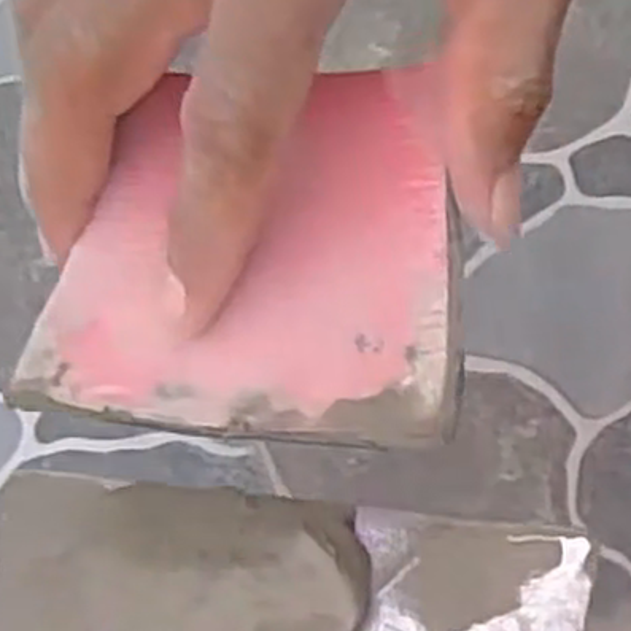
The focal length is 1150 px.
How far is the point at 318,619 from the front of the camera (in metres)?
0.247

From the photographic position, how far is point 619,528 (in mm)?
431

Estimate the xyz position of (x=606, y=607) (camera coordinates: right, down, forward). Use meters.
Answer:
(0.108, 0.108, 0.422)

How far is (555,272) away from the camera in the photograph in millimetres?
466

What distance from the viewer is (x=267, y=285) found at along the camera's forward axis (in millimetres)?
252

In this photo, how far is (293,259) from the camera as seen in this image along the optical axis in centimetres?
25.1

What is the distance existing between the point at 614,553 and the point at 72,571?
232mm

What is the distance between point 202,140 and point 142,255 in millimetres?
46

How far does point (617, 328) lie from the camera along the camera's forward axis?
459mm

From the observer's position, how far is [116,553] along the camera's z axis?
265 mm

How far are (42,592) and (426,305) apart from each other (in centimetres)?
11.9

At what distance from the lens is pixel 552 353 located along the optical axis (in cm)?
45.6

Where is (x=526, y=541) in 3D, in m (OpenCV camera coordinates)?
(0.046, 0.049, 0.247)

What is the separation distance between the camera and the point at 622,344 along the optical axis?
0.457 metres

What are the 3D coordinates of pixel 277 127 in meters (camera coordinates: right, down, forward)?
(-0.007, -0.036, 0.218)
